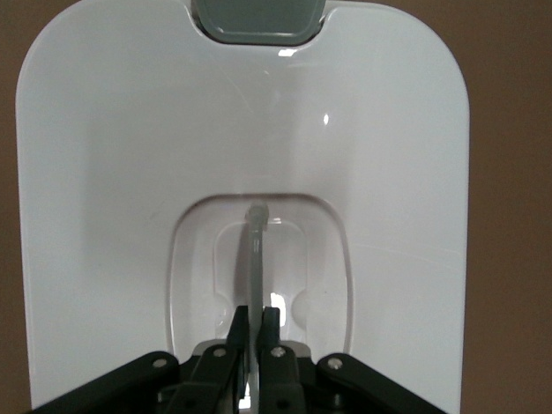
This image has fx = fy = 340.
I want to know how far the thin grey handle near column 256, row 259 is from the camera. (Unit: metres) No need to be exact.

The camera is 0.17 metres from the thin grey handle near column 256, row 259.

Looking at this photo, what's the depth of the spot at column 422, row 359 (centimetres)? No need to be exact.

18 centimetres.

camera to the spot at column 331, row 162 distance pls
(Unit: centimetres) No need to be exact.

It's about 18 centimetres away.

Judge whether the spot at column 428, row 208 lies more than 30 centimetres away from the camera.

no

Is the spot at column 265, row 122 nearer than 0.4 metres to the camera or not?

yes

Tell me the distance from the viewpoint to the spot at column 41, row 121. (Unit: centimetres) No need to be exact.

About 17 centimetres.

